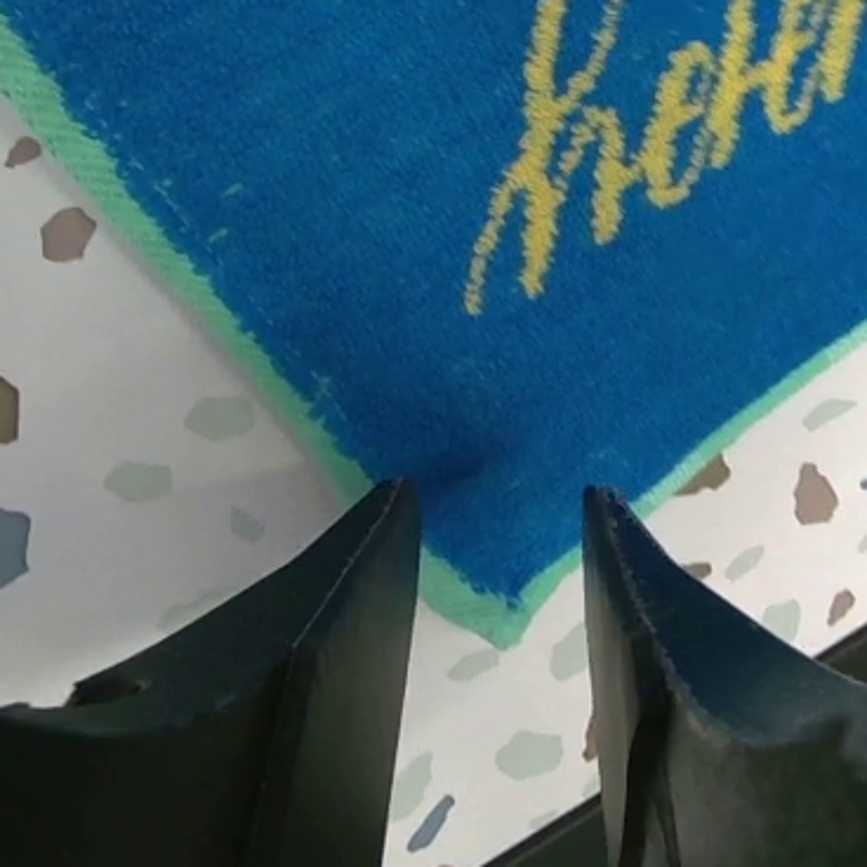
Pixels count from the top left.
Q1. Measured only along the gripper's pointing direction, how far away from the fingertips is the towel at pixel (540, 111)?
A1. 4.6 cm

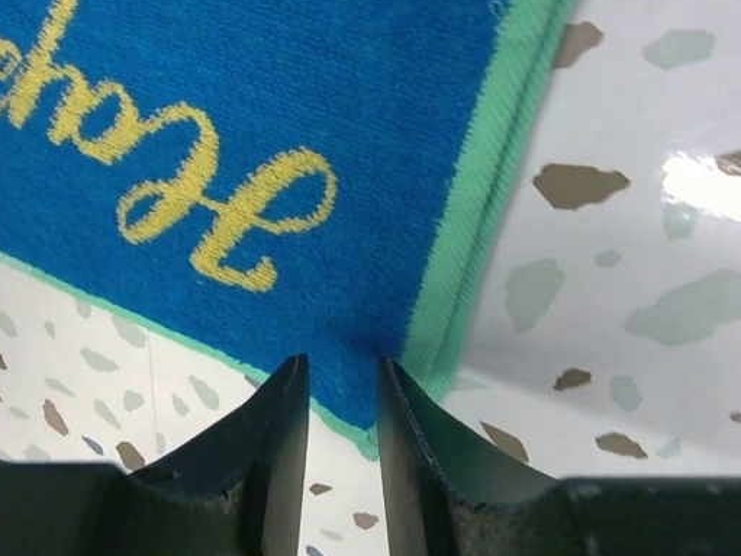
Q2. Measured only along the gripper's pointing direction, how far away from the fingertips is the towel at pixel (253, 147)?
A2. 3.9 cm

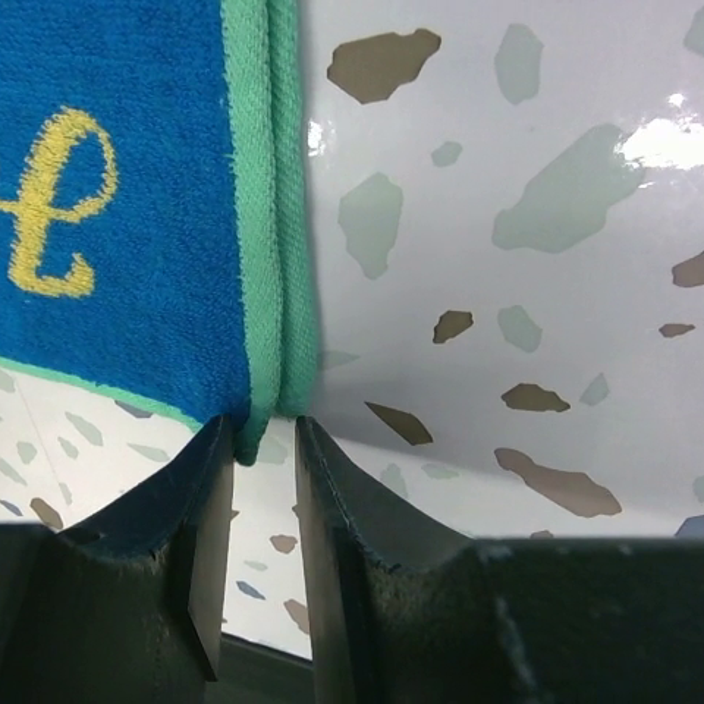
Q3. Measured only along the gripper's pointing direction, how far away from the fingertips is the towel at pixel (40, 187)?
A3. 3.2 cm

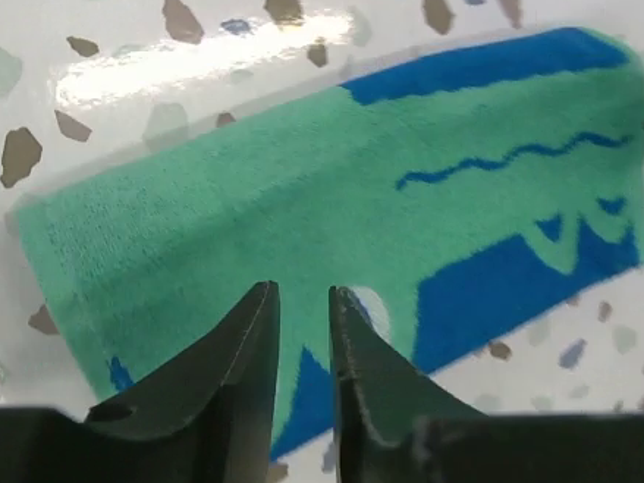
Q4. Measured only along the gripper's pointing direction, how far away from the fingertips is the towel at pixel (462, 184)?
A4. 8.7 cm

